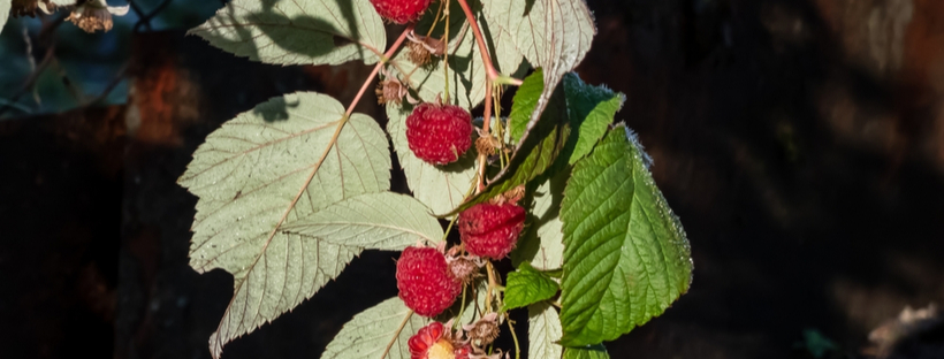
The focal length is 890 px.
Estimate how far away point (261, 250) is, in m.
0.254
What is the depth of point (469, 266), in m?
0.243
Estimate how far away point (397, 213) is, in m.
0.251
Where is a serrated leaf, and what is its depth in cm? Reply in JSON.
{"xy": [618, 244], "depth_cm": 22.7}
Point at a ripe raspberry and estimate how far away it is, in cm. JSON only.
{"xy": [426, 281], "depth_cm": 24.0}
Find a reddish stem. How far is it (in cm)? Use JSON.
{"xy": [379, 67], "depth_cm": 25.7}
